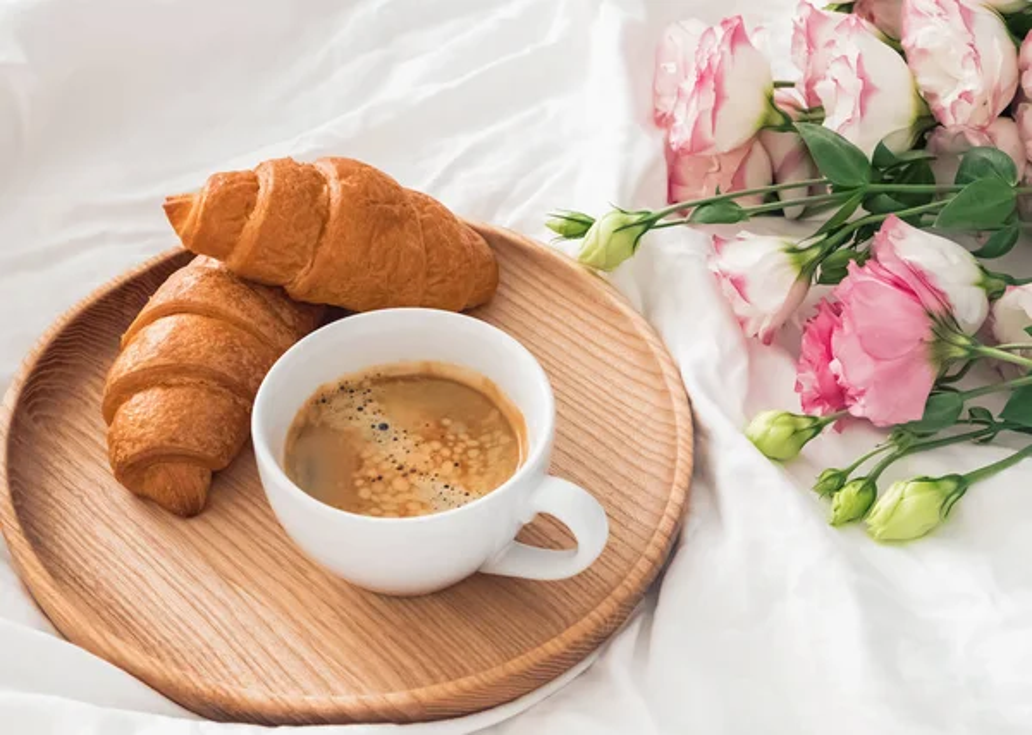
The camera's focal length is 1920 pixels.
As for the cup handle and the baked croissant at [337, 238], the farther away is the baked croissant.
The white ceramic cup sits 59.3 centimeters from the camera.
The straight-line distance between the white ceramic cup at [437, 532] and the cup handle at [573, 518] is 4.3 centimeters.
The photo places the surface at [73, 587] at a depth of 63.7 centimeters.
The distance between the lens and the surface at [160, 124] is 85.9 centimeters.
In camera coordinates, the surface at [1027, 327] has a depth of 66.5 centimeters.
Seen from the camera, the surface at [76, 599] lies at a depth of 63.2 centimeters.
